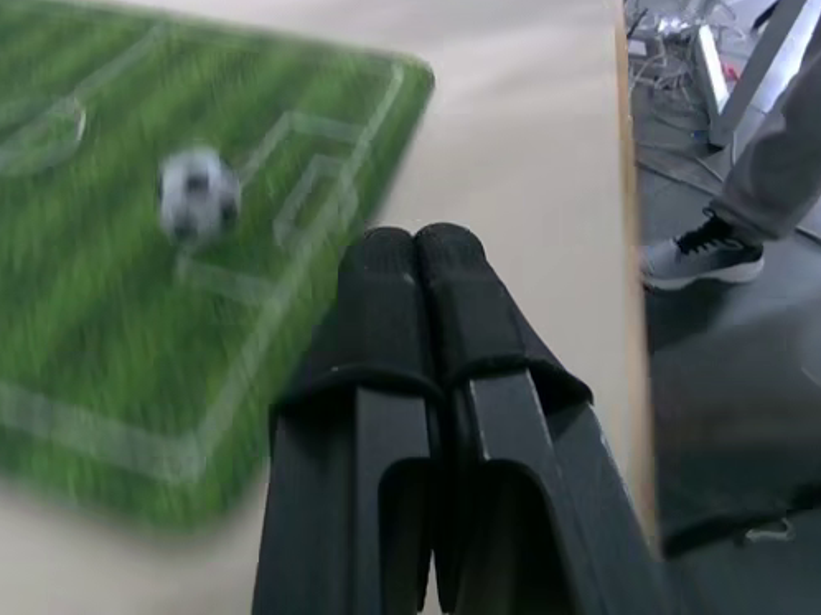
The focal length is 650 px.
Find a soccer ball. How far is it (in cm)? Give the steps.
Location: (197, 182)
Edges: (159, 195), (239, 195)
Span in pixels = 239 - 159 = 80 px
Actual span ≈ 2.2 cm
Distance from the camera = focal length × actual span / span in pixels = 650 × 2.2 / 80 = 17.9 cm
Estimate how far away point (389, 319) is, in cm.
7.2
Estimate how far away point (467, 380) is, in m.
0.066
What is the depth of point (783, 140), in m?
0.948
